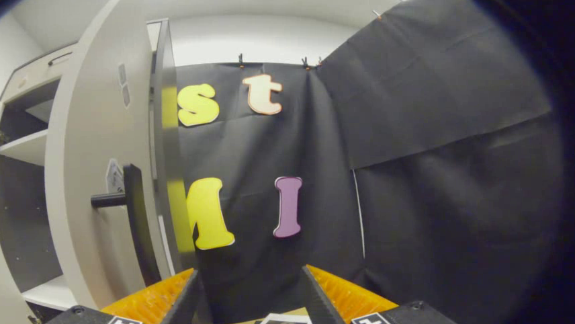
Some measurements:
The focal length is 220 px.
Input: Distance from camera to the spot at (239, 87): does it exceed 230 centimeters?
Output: No
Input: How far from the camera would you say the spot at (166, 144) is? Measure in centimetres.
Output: Depth: 30.9 centimeters.
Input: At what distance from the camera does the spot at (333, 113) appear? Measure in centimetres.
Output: Close to 104.1 centimeters.
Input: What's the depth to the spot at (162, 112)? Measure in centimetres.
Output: I'd estimate 29.8 centimeters.
